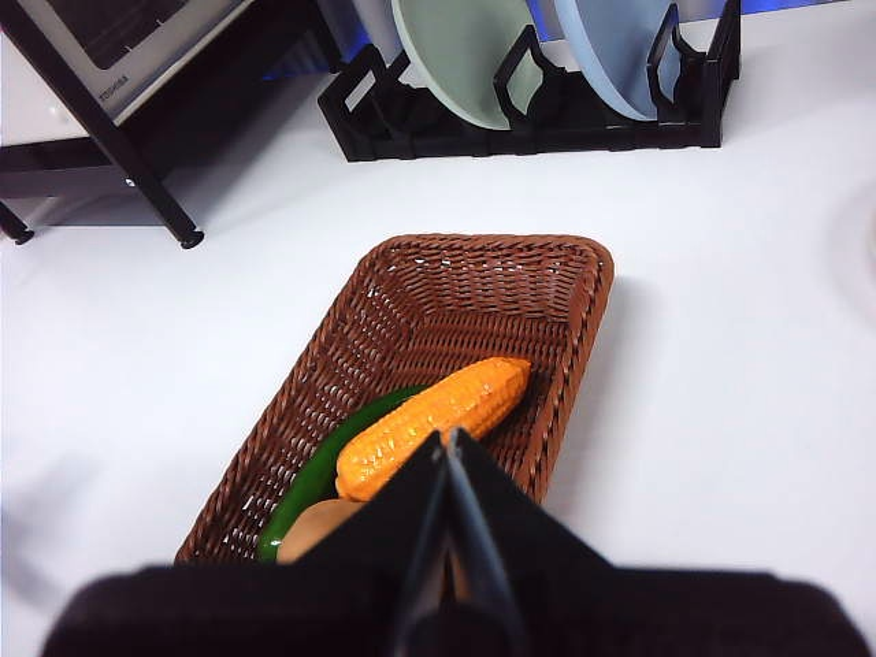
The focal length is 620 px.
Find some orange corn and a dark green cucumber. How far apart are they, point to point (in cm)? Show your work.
Orange corn: pixel (472, 400), depth ≈ 36.6 cm
Dark green cucumber: pixel (311, 486), depth ≈ 37.0 cm
Offset across the image ≈ 11.0 cm
Depth offset = 37.0 − 36.6 = 0.4 cm
Straight-line distance = √(offset across the image² + depth offset²) = √(11.0² + 0.4²) = 11.0 cm
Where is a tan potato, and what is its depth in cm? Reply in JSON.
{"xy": [323, 516], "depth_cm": 33.6}
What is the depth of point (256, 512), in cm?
37.8
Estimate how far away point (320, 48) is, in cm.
85.9
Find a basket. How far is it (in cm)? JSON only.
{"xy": [430, 304], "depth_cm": 48.6}
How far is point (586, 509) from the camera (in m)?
0.359
